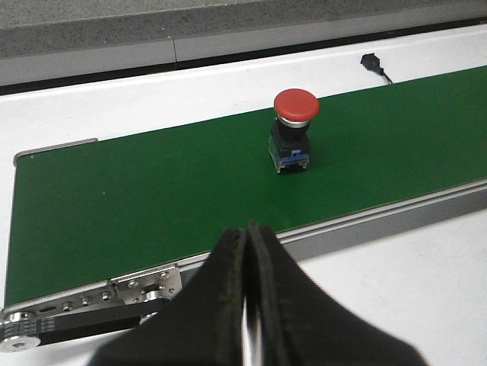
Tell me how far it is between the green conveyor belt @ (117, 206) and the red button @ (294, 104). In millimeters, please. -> 176 mm
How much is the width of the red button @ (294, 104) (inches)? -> 1.4 in
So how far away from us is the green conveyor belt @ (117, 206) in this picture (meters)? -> 0.329 m
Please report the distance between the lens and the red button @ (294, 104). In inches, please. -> 11.5 in
